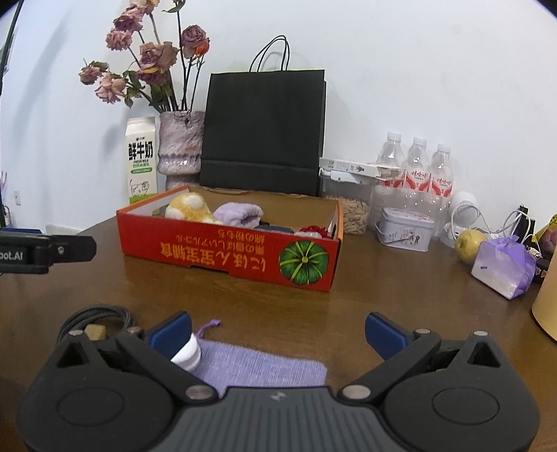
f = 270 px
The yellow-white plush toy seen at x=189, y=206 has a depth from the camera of 13.2 inches.
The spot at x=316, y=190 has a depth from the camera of 20.0 inches.
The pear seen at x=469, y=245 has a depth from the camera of 15.8 inches.
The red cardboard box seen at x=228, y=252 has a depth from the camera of 12.7 inches.
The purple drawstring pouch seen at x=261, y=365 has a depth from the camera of 7.5 inches.
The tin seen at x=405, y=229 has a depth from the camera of 18.3 inches.
